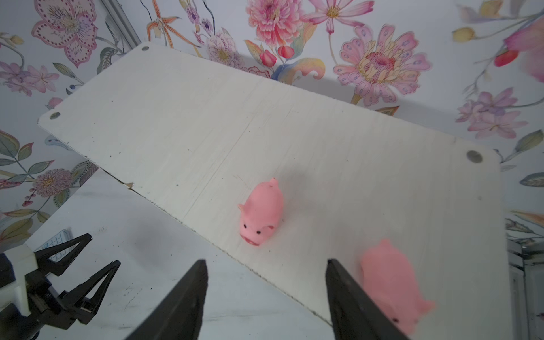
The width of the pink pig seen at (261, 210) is 31 mm.
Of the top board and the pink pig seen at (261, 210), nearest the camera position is the pink pig.
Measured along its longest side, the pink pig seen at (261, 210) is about 44 mm.
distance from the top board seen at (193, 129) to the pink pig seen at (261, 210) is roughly 135 mm
